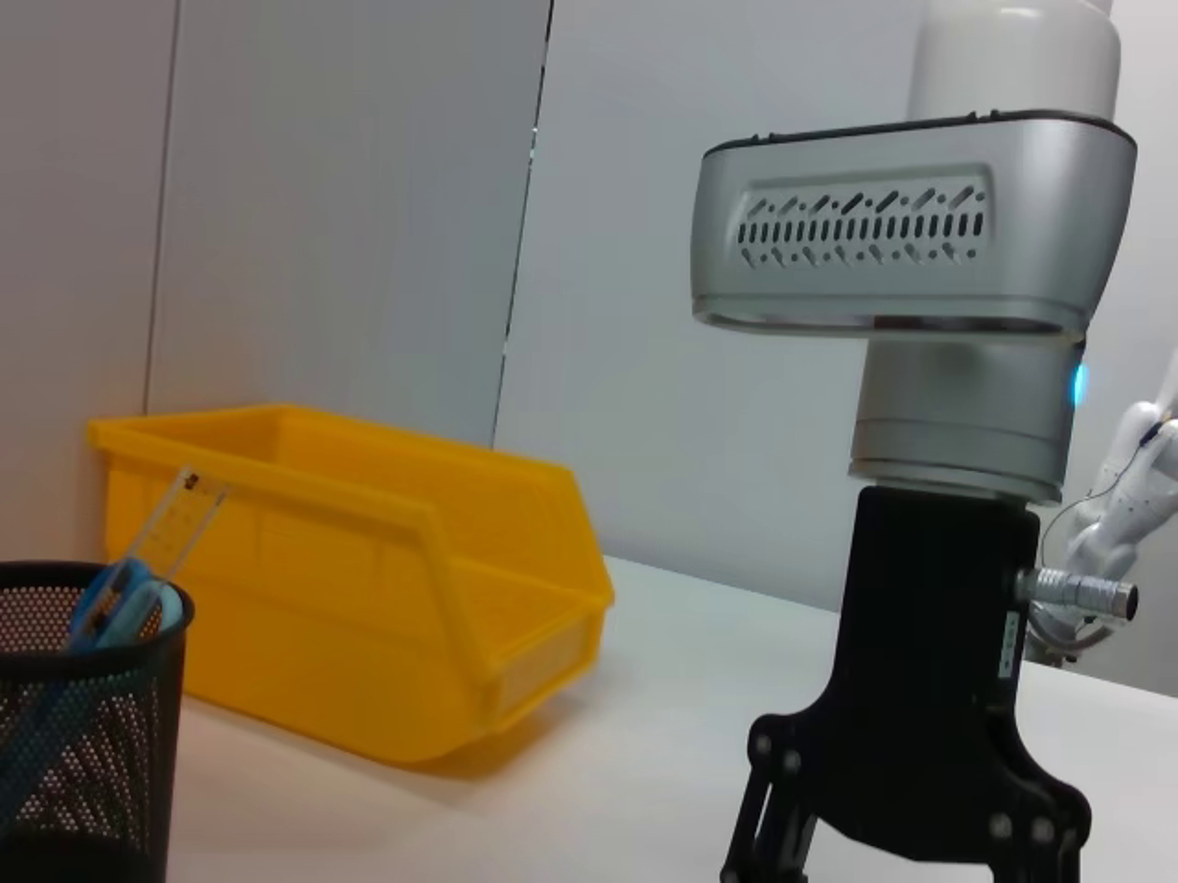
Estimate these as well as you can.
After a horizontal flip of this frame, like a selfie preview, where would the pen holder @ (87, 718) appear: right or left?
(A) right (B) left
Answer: (A) right
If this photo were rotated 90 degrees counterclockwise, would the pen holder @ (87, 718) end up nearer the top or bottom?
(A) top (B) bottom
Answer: (B) bottom
